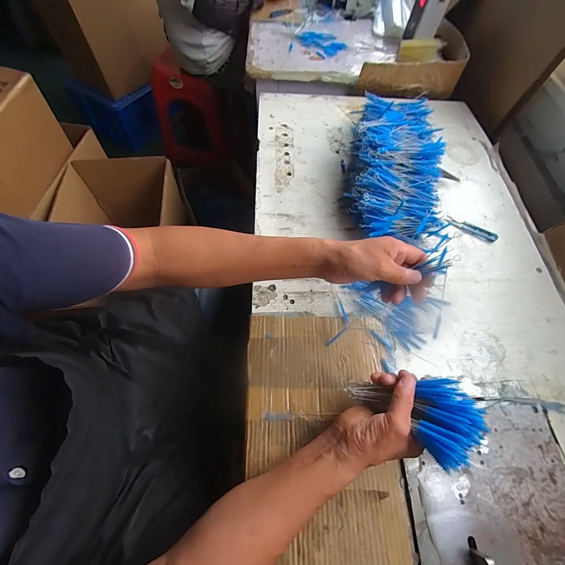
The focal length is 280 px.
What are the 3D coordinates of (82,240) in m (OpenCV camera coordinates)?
(-0.201, -0.042, 0.283)

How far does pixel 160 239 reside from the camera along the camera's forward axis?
349 mm

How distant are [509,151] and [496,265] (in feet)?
1.693

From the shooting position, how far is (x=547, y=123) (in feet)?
2.330

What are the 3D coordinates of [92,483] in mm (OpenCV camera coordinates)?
(-187, 197, 276)

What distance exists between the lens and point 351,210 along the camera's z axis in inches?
21.48

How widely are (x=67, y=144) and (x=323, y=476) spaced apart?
1.205 metres

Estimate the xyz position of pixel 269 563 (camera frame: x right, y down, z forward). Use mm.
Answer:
(-14, 294, 294)

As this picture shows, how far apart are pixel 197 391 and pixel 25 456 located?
0.336 metres

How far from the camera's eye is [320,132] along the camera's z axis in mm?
725

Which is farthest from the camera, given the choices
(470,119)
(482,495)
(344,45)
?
(344,45)

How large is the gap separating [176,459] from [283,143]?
703mm

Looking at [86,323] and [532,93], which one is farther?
[532,93]

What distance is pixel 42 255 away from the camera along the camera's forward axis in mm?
251

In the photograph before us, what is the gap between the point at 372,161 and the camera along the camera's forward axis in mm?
540

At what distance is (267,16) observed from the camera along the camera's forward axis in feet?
3.209

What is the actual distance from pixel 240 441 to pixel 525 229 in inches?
28.82

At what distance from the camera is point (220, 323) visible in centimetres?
59.8

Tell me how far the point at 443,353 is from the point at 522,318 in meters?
0.178

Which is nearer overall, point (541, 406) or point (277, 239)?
point (277, 239)

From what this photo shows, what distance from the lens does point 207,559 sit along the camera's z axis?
28.4cm

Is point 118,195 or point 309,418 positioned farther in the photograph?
point 118,195

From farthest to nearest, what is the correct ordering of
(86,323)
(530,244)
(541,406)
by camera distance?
(530,244) → (86,323) → (541,406)
